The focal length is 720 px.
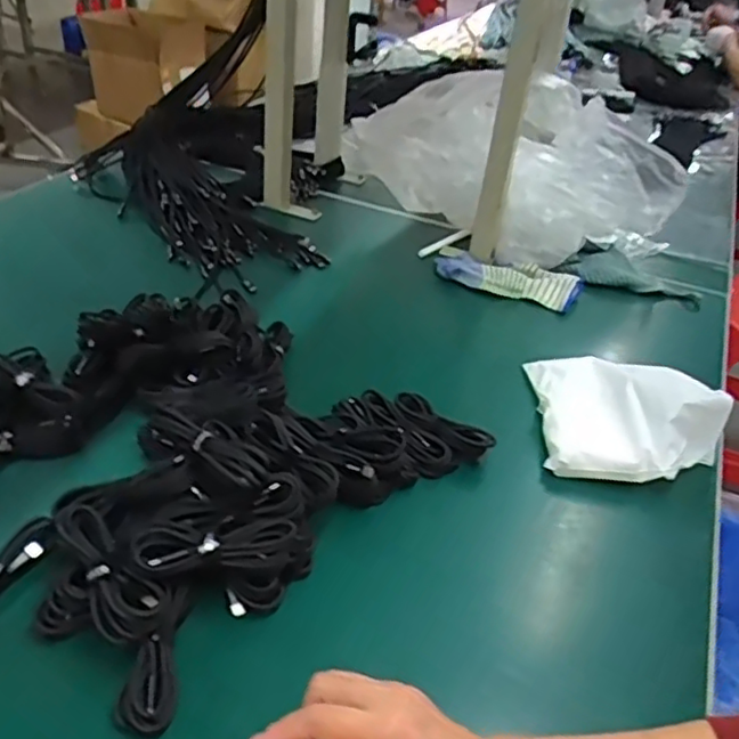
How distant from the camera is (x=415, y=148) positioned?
101.5 centimetres

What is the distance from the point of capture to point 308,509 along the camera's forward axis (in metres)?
0.556

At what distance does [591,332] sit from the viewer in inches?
40.40

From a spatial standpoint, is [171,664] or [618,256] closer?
[171,664]

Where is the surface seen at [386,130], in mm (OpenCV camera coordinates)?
(23, -335, 1013)

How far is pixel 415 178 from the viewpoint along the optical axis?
3.392 ft

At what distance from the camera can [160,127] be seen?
4.044 feet

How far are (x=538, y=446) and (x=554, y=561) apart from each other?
0.452 feet

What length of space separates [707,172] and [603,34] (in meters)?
0.819

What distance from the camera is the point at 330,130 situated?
4.102 ft

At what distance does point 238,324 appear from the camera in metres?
0.771

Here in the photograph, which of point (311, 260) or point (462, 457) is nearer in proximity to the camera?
point (462, 457)

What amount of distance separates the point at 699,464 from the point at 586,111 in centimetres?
50.8

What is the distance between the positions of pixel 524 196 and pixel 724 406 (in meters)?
0.428

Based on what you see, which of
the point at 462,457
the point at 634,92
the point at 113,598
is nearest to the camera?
the point at 113,598

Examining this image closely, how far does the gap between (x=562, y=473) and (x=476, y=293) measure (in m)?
0.365

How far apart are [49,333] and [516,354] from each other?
605 mm

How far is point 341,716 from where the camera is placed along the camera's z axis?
404mm

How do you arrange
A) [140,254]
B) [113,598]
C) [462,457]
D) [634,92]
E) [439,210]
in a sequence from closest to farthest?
1. [113,598]
2. [462,457]
3. [140,254]
4. [439,210]
5. [634,92]

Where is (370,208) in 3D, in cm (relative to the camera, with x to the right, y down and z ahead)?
(0.1, -26.4, 118.1)

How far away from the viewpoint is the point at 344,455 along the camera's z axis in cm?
61.6

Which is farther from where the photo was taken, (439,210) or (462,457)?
(439,210)

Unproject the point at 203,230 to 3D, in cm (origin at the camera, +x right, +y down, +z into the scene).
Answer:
(-22.9, -19.1, 99.6)
